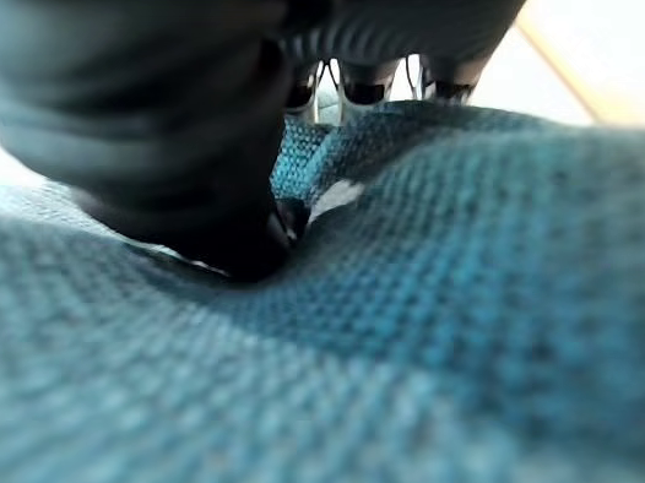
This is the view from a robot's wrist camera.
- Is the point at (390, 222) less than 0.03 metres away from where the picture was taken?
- no
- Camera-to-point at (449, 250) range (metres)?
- 0.060 metres
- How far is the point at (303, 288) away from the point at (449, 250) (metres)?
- 0.025 metres
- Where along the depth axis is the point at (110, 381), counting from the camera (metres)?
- 0.045 metres
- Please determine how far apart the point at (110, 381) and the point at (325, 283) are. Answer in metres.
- 0.037 metres
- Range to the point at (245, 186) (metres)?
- 0.082 metres
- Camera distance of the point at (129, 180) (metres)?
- 0.067 metres
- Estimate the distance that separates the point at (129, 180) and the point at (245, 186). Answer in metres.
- 0.024 metres
